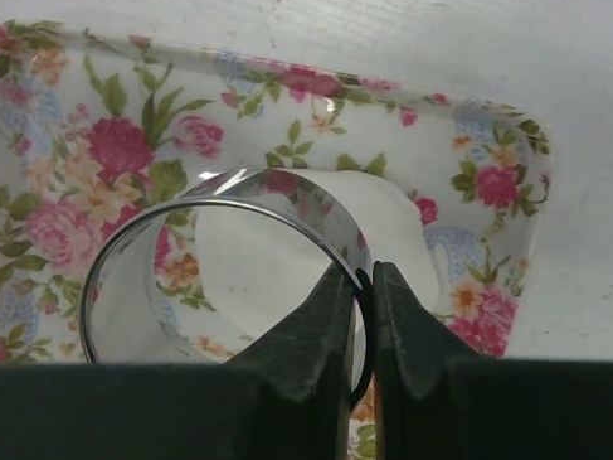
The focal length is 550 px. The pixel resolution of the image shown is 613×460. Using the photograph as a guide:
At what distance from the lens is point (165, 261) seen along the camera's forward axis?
239 millimetres

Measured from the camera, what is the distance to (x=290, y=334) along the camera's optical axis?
93 mm

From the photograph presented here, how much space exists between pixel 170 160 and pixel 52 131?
4.9 centimetres

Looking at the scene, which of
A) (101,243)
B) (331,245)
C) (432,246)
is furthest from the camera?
(101,243)

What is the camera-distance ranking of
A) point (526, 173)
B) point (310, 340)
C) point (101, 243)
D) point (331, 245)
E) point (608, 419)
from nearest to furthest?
point (608, 419) → point (310, 340) → point (331, 245) → point (526, 173) → point (101, 243)

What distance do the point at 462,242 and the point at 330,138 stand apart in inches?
2.62

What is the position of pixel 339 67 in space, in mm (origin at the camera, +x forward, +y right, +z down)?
(201, 13, -61)

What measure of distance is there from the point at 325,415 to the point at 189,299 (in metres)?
0.172

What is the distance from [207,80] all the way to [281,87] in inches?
1.13

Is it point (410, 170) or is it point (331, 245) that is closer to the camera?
point (331, 245)

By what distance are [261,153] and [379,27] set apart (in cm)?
6.6

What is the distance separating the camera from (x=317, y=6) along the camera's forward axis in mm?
196

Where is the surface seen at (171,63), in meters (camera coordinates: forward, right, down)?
(0.211, -0.050, -0.063)

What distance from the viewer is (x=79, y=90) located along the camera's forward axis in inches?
8.73

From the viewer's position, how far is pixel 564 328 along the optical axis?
0.219 metres

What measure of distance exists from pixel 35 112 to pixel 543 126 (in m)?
0.199

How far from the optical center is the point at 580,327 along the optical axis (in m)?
0.218

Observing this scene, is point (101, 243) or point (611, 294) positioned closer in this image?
point (611, 294)

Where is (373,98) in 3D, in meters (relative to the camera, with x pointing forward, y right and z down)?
(0.197, 0.025, -0.048)

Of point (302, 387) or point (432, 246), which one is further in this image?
point (432, 246)

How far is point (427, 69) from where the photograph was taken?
19.6 centimetres

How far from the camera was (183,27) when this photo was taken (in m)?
0.208

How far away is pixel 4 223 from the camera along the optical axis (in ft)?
0.783
